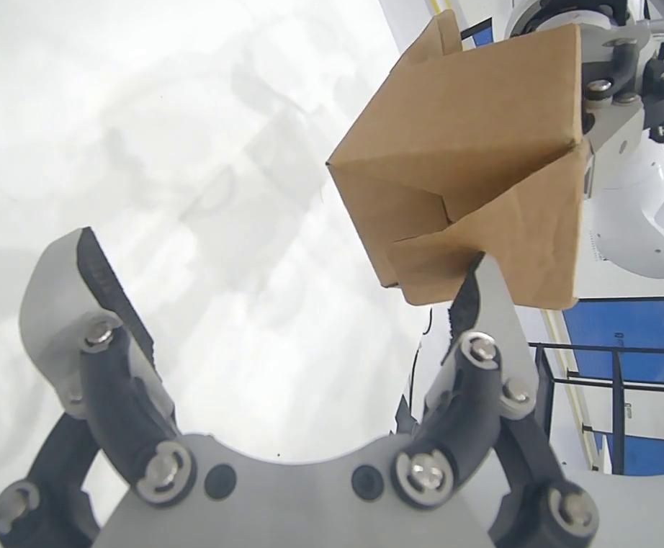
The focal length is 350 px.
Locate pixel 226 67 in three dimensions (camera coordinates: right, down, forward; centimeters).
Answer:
(-9.2, -18.2, 27.8)

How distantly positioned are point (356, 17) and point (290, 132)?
249mm

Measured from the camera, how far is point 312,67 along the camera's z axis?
14.63 inches

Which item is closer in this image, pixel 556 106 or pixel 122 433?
pixel 122 433

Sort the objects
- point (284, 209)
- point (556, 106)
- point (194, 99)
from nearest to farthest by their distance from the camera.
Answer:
point (556, 106) → point (194, 99) → point (284, 209)

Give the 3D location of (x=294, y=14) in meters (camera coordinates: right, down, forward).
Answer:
(-0.040, -0.286, 0.348)

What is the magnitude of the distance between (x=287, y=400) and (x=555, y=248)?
0.890ft

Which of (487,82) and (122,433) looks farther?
(487,82)

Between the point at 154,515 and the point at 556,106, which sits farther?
the point at 556,106

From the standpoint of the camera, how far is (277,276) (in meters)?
0.324

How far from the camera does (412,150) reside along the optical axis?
0.111 m

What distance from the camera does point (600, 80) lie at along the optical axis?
0.138 metres

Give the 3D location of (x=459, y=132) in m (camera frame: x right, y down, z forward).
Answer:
(0.040, -0.044, 0.107)

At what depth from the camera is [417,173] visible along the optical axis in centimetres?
11.5

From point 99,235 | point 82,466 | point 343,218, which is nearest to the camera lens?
point 82,466

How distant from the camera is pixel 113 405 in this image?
6.3 cm

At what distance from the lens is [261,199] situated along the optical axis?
0.310 metres

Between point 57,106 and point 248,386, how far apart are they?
0.245 m

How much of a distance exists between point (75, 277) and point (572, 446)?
5.005m

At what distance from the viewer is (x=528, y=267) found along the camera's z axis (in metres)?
0.128

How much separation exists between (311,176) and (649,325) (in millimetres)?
4233

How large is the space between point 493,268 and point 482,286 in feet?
0.036

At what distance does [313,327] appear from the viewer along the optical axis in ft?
1.191
